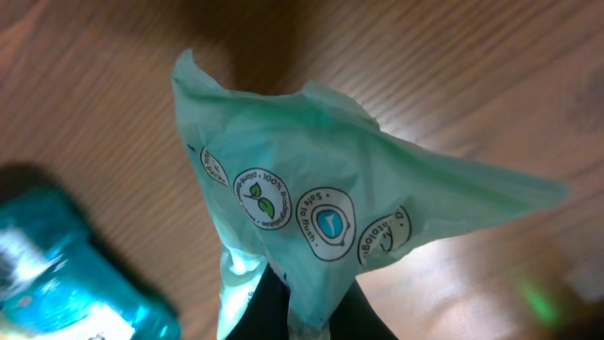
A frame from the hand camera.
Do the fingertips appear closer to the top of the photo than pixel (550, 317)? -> yes
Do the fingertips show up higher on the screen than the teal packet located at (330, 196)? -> no
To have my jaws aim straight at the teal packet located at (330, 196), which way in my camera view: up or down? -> up
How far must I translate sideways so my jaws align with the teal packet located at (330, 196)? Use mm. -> 8 to the right
